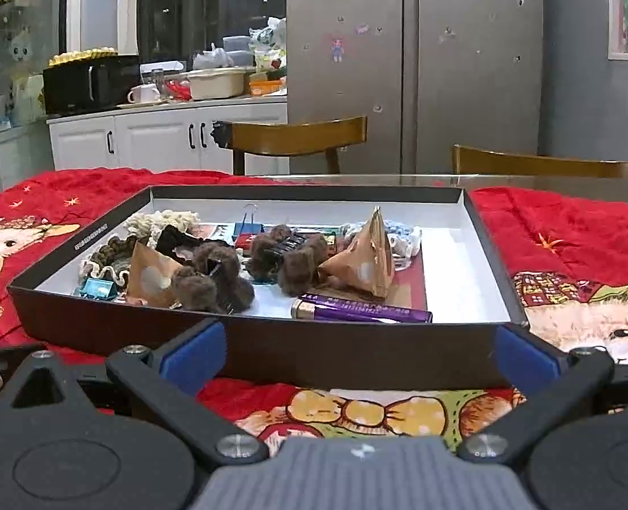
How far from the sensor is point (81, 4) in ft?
6.553

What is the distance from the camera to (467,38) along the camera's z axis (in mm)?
1267

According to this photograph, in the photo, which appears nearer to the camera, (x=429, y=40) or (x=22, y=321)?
(x=22, y=321)

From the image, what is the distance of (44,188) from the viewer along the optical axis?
0.611 meters

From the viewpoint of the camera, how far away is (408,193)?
0.387m

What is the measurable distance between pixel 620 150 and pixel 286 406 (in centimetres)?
123.9

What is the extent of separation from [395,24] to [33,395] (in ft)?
4.892

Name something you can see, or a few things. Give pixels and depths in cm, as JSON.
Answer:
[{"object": "cluttered box", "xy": [267, 344], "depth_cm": 21.0}]

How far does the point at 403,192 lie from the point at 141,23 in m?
2.486

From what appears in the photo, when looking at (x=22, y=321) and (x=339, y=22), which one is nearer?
(x=22, y=321)

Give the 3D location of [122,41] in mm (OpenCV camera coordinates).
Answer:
(-1167, -1217, 2093)

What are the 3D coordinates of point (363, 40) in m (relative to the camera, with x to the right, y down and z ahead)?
(0.155, -0.732, 1.313)

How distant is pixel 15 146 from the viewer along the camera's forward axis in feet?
6.202

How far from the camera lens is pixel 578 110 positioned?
1179 mm

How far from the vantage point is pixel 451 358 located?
7.69 inches

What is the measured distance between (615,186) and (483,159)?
0.795ft

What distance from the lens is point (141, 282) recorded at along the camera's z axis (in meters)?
0.265

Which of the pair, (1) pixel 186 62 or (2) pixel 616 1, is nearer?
(2) pixel 616 1
